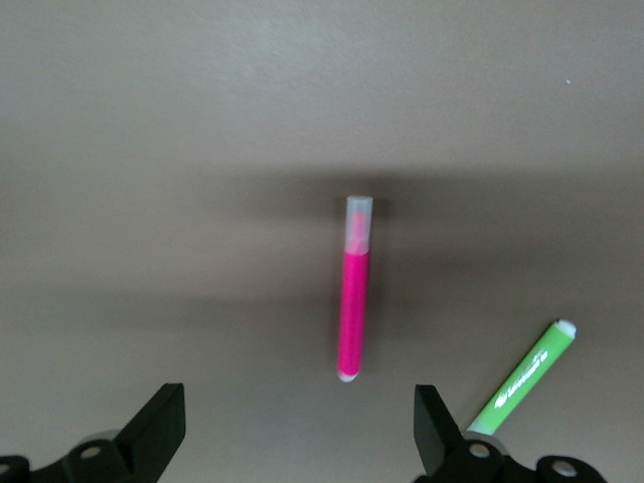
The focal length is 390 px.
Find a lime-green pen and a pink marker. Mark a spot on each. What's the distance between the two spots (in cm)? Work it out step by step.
Lime-green pen: pixel (524, 378), depth ≈ 27.1 cm
Pink marker: pixel (353, 302), depth ≈ 26.1 cm
Difference across the image ≈ 13.3 cm
Depth difference = 27.1 - 26.1 = 1.0 cm
Straight-line distance = √(difference across the image² + depth difference²) = √(13.3² + 1.0²) = 13.3 cm
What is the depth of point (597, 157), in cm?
23.5
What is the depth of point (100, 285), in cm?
27.0
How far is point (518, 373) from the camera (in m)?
0.27
